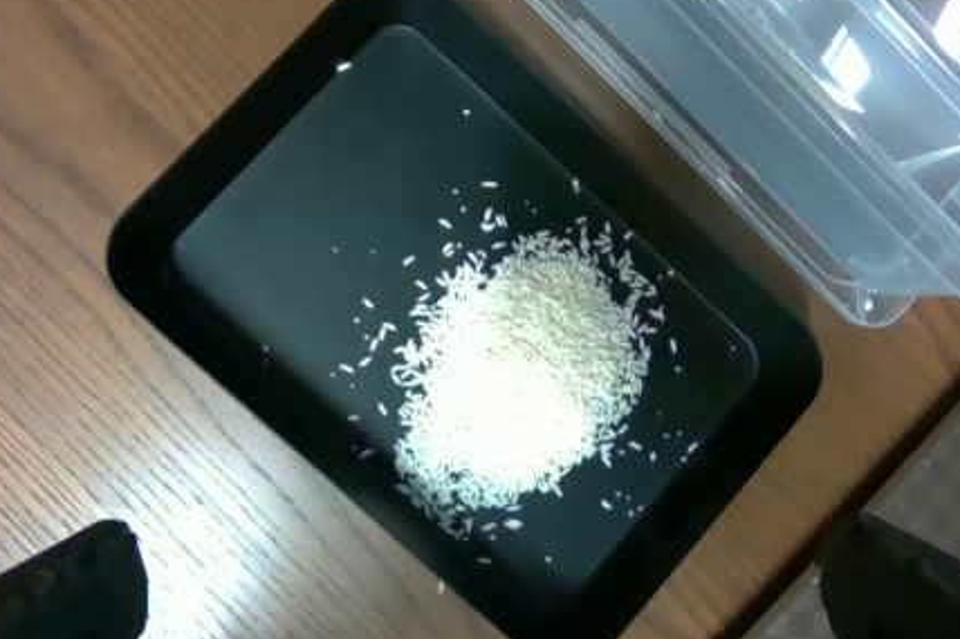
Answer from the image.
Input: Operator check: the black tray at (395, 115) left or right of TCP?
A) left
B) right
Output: A)
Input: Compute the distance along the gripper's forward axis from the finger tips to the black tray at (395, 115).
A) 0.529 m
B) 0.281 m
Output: B)
